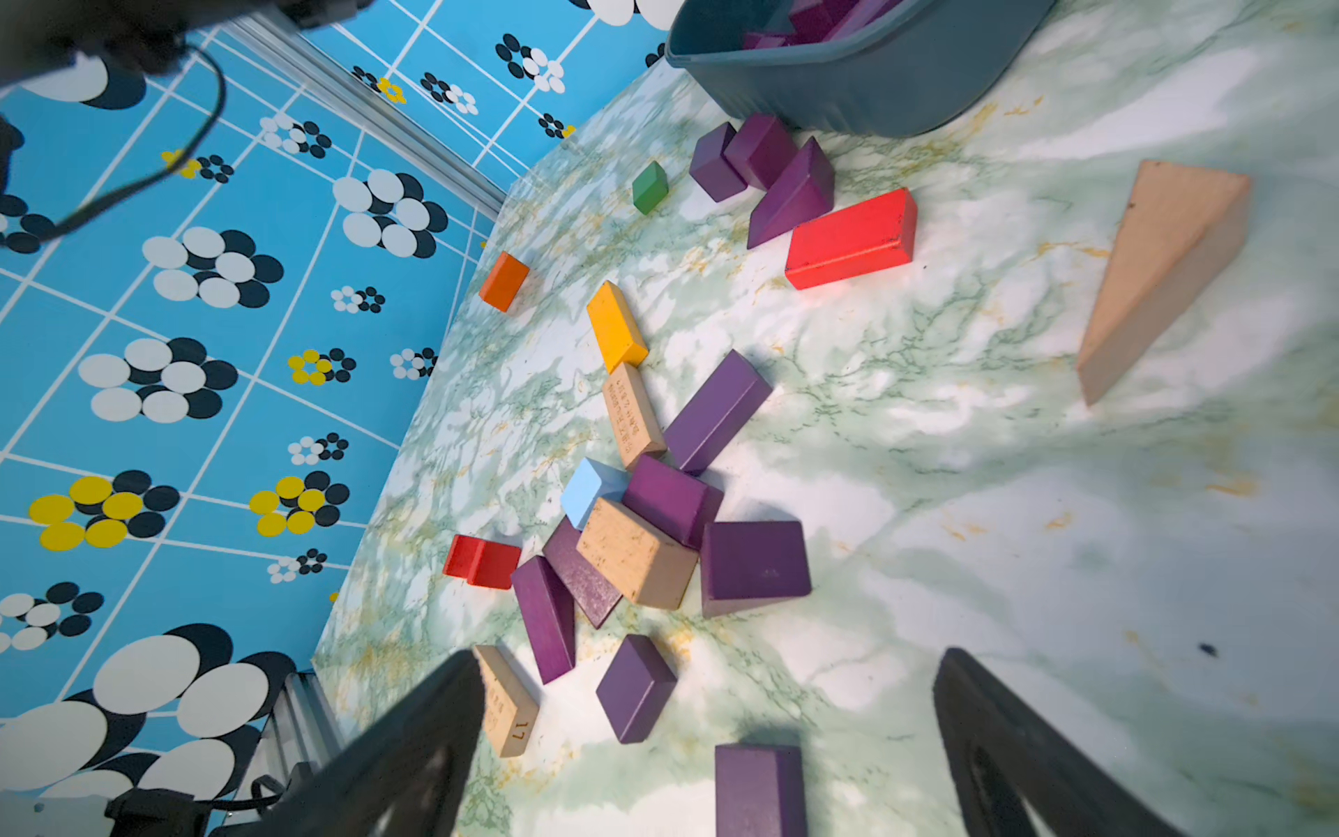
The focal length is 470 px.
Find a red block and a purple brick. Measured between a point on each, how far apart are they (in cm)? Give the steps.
Red block: at (862, 239), depth ≈ 21.5 cm
Purple brick: at (727, 399), depth ≈ 23.6 cm
Difference across the image ≈ 9.0 cm
Depth difference = 23.6 − 21.5 = 2.1 cm
Straight-line distance = √(difference across the image² + depth difference²) = √(9.0² + 2.1²) = 9.2 cm
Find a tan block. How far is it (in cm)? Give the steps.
Pixel: (625, 547)
Opposite edges: (585, 527), (685, 590)
Span in the image = √((685 − 585)² + (590 − 527)²) = 118 px
True span ≈ 6.1 cm
Depth = focal length × true span ÷ span in the image = 470 × 6.1 ÷ 118 = 24.3 cm
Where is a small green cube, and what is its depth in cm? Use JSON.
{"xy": [653, 184], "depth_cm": 38.0}
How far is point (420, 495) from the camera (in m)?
0.506
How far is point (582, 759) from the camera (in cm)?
23.0
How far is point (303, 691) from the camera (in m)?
0.528
